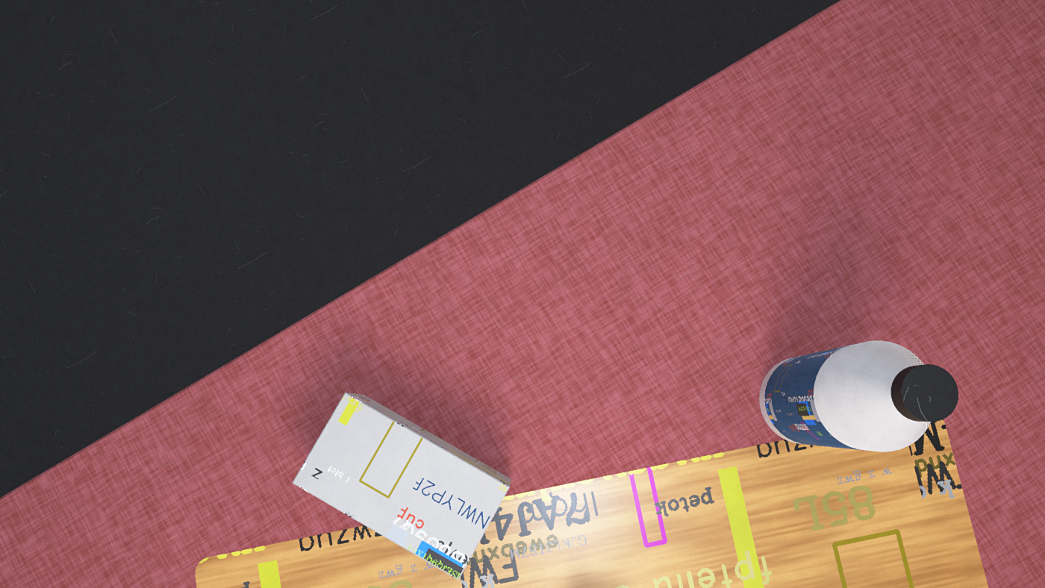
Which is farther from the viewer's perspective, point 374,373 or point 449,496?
point 374,373

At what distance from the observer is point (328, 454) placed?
1.899 ft

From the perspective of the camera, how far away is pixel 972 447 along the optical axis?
0.653 metres

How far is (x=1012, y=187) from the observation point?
26.83 inches

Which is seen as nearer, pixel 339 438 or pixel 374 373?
pixel 339 438

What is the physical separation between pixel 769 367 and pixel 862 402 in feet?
0.564

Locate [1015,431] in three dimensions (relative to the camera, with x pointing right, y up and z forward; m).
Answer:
(0.374, -0.104, 0.655)

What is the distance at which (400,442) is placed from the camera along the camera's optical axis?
1.903 ft

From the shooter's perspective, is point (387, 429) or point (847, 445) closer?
point (847, 445)

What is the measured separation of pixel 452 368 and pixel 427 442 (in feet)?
0.303

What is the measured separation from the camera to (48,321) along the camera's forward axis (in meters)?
1.620

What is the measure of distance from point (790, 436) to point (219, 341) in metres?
1.249

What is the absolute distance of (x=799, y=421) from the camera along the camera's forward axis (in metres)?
0.574

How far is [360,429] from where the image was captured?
1.907 ft

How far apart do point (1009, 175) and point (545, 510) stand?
0.450 meters

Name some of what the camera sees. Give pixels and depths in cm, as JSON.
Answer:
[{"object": "box", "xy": [403, 483], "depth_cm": 57.6}]

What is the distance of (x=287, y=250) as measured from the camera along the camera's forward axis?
64.53 inches

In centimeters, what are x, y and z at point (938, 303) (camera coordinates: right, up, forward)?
(32.2, -0.7, 66.9)
